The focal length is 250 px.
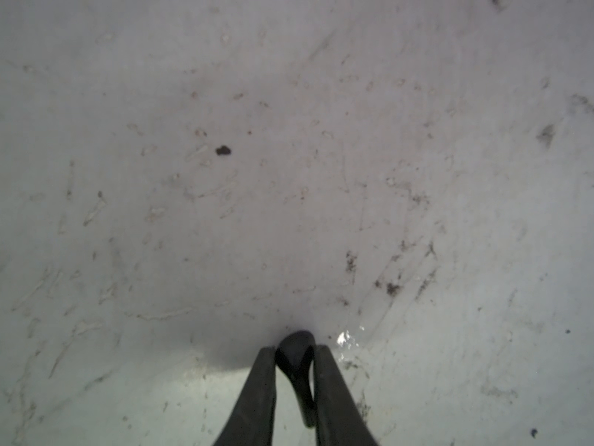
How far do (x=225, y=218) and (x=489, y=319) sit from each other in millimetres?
123

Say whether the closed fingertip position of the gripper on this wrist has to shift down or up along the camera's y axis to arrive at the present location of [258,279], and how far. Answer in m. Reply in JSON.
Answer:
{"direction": "up", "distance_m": 0.029}

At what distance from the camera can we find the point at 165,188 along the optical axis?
3.30 inches

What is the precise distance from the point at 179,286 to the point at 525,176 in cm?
14.5

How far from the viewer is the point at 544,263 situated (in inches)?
4.54

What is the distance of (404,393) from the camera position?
11.5 centimetres

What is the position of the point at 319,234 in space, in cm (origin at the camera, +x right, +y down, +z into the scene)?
(0.8, 0.4, 9.5)

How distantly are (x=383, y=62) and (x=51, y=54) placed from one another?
10.6cm

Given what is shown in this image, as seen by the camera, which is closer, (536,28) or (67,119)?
(67,119)

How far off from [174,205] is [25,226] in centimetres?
4.6

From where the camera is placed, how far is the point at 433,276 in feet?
0.35

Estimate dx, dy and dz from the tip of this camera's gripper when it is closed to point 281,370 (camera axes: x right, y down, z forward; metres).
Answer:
(-0.005, 0.005, 0.002)

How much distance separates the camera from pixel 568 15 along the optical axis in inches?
3.82

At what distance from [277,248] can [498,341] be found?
112 millimetres

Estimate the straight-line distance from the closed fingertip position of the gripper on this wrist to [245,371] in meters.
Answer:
0.02

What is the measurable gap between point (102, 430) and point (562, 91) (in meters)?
0.22

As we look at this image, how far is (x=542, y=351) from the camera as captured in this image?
124 millimetres

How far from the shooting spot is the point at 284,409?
10.6 cm

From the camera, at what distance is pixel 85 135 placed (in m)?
0.08

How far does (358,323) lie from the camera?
0.10 m

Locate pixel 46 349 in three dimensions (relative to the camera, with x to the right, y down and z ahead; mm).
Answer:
(-88, 41, 86)

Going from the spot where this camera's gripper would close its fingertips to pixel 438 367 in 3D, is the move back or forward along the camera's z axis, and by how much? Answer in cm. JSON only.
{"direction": "forward", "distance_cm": 1.9}

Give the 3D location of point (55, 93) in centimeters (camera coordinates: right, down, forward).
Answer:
(-7.4, -3.7, 7.4)
